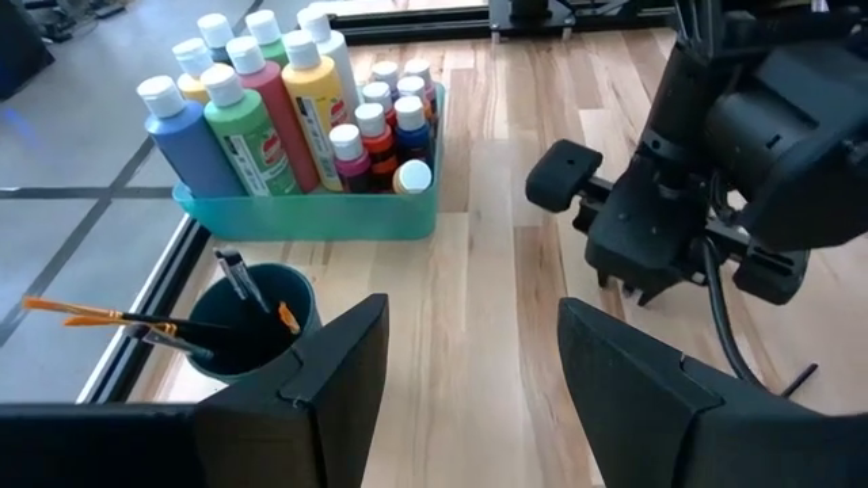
Q1. Where would the cup be in the camera's coordinate system (x right, y down, z forward)? Give x, y, z in metres.
A1. (-0.143, 0.041, 0.292)

Q2. Could you estimate the x, y, z coordinates of the blue bottle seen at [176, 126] relative to the camera? I'd like them in metres, and the axes are x right, y down, z forward.
A2. (-0.214, -0.100, 0.359)

